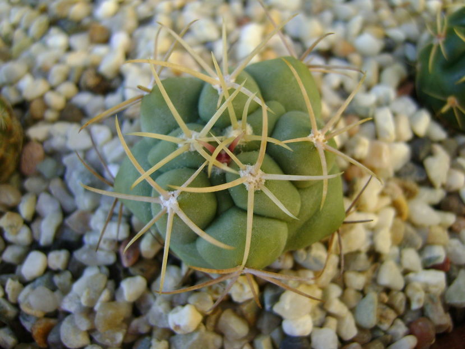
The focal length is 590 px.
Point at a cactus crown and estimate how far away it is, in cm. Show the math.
Position in the image: (233, 162)
Edge pixels: (87, 187), (372, 173)
Size in pixels = √((372 − 87)² + (187 − 173)²) = 285 px
True size ≈ 5.4 cm
Depth = focal length × true size ÷ size in pixels = 590 × 5.4 ÷ 285 = 11.2 cm
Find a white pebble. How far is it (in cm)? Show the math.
Position in the image: (437, 165)
Edge pixels: (437, 187), (438, 144)
Size in pixels = √((438 − 437)² + (187 − 144)²) = 43 px
True size ≈ 1.1 cm
Depth = focal length × true size ÷ size in pixels = 590 × 1.1 ÷ 43 = 15.1 cm
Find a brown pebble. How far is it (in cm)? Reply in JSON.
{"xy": [31, 157], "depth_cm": 15.0}
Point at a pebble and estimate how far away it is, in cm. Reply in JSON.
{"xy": [429, 280], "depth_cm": 13.9}
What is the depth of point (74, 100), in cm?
16.0
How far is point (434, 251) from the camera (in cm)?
14.4
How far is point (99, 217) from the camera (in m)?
0.144
